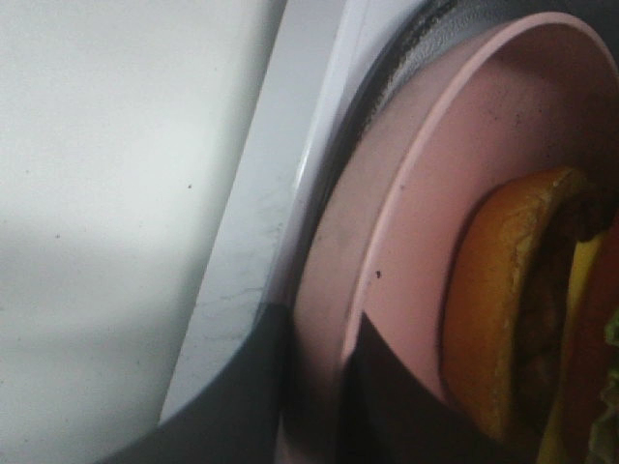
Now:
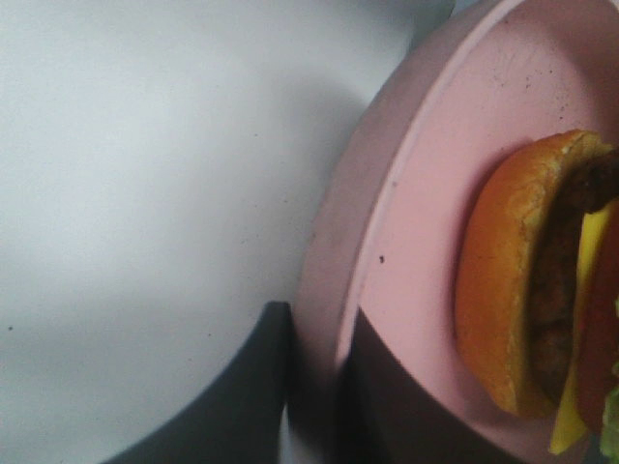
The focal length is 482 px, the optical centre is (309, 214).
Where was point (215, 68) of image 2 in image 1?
out of view
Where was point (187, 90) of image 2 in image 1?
out of view
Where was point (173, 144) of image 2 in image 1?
out of view
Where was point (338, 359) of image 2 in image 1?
moved
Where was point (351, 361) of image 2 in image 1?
on the gripper
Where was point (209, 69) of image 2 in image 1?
out of view
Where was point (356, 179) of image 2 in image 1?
moved
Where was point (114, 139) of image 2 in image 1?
out of view
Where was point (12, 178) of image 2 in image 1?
out of view
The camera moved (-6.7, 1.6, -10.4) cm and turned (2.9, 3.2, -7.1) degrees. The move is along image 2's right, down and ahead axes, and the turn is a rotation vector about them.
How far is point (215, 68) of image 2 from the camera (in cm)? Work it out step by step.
Match in image 1: out of view, so can't triangulate
Depth ≈ 19.6 cm
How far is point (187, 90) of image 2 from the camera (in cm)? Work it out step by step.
Match in image 1: out of view, so can't triangulate
Depth ≈ 18.9 cm
